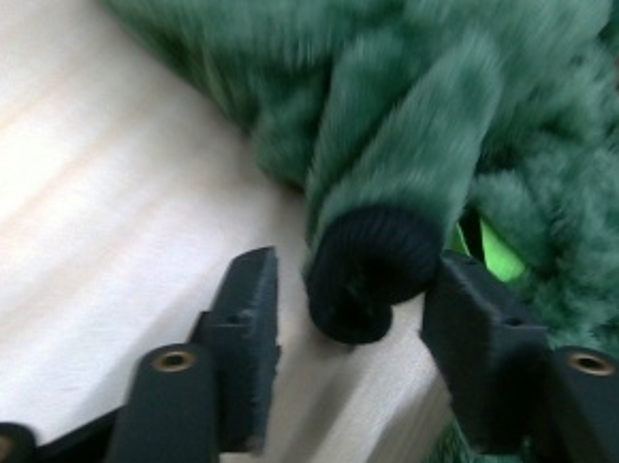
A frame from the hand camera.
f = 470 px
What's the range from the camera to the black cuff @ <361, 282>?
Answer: 9.8 centimeters
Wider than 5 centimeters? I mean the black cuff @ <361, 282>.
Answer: No
